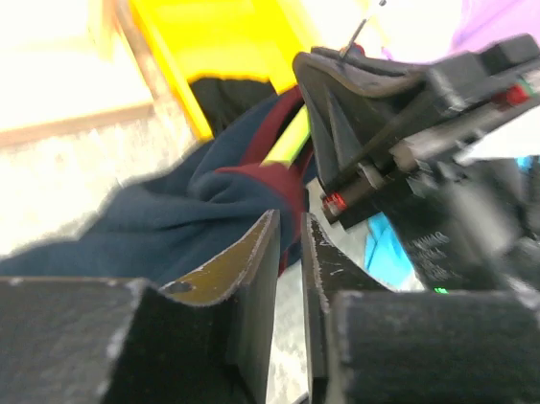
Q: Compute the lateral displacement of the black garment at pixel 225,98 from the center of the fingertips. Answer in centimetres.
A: 11.2 centimetres left or so.
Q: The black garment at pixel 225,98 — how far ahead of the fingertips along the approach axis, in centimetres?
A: Approx. 34.4 centimetres.
